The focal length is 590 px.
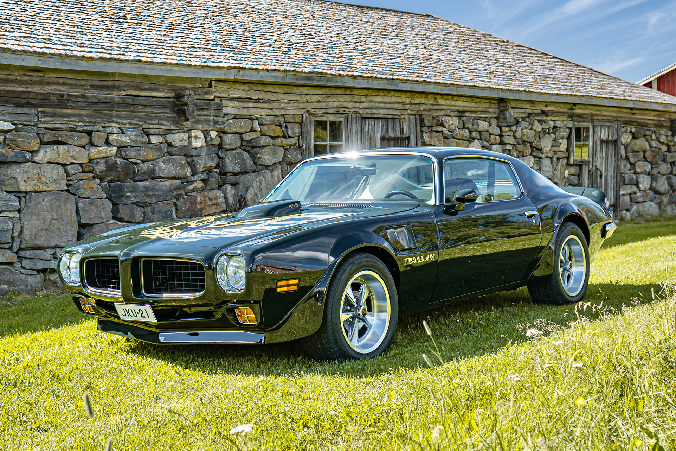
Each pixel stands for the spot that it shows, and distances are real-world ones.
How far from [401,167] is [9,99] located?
4.99m

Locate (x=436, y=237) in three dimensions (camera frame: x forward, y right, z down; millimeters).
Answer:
(3973, 663, 79)

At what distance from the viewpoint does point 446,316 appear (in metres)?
4.69

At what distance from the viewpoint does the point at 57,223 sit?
7048 millimetres

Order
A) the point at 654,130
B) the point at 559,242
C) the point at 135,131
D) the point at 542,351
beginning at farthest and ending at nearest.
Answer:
the point at 654,130 > the point at 135,131 > the point at 559,242 > the point at 542,351

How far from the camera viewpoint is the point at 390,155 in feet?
15.1

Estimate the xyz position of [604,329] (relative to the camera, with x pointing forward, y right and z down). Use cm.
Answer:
(351, 158, 62)

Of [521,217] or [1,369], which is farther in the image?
[521,217]

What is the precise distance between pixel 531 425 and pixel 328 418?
0.90 m

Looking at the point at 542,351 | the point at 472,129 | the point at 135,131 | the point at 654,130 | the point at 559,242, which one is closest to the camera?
the point at 542,351

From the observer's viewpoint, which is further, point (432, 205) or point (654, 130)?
point (654, 130)

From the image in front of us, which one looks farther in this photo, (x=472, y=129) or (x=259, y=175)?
(x=472, y=129)

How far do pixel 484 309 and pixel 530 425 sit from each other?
9.13 feet

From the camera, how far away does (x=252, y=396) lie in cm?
298

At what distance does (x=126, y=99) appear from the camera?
7612mm

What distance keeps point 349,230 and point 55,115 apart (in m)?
5.18

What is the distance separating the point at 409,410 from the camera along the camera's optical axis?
2.62 m

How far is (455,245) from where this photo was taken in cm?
408

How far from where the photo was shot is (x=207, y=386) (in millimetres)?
3197

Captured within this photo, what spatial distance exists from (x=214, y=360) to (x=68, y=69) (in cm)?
511

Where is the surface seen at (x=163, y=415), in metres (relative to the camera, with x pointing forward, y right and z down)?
(2.79, -0.82, 0.89)

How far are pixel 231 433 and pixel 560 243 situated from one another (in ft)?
11.5

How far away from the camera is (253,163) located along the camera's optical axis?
8.63 m
